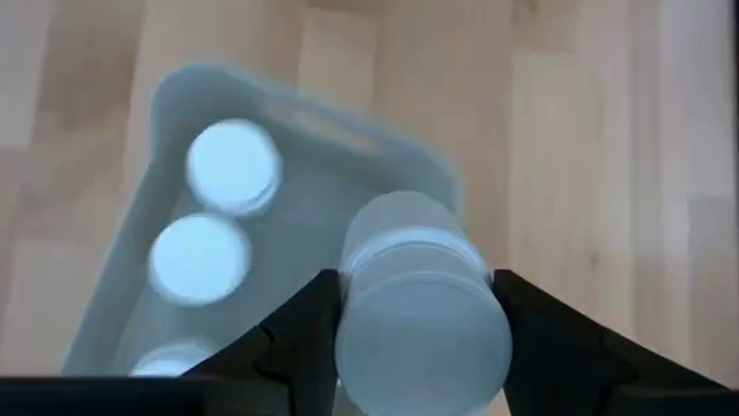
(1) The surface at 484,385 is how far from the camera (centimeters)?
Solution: 8.6 centimeters.
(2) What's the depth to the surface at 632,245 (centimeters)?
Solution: 30.9 centimeters.
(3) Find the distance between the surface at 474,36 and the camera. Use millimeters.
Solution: 305 millimeters.
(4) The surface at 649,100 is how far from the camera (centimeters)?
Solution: 32.9 centimeters.
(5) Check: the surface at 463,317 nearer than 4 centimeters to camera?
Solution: No.
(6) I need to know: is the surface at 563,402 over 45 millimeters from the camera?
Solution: Yes.
